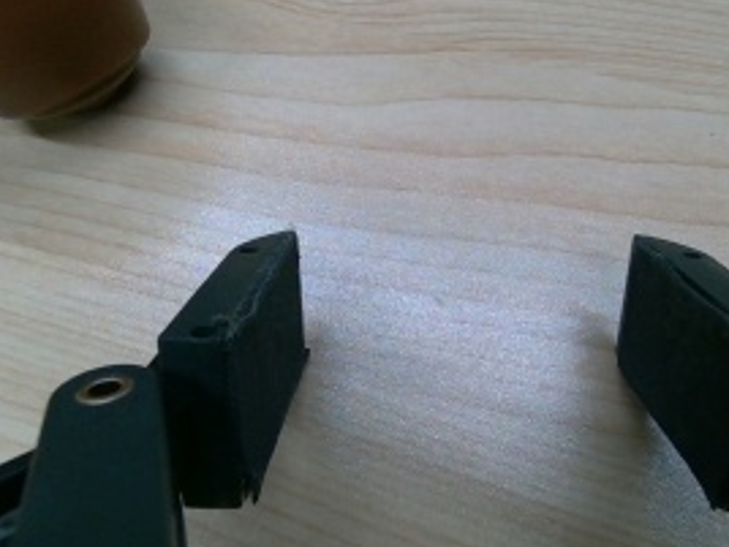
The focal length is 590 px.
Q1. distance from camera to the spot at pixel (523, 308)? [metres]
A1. 0.110 metres.

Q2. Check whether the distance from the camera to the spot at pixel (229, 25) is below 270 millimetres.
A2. Yes.

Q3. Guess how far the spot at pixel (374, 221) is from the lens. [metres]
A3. 0.121 metres.

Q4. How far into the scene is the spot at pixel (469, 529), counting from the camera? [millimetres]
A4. 93 millimetres.

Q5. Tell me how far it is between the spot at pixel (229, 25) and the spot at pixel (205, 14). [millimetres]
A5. 8 millimetres.

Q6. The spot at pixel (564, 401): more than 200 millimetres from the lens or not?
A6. No.

